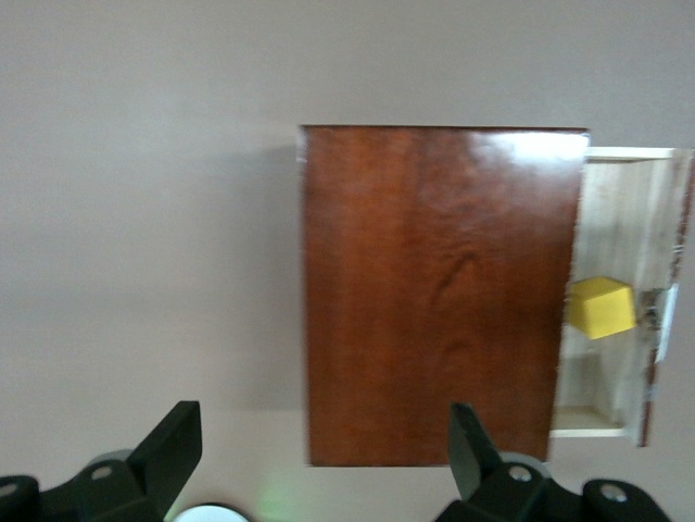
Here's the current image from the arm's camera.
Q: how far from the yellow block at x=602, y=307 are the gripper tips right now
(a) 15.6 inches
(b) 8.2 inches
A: (a) 15.6 inches
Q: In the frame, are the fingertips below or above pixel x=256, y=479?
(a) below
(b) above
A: (b) above
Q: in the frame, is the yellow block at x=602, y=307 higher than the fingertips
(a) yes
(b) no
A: (a) yes
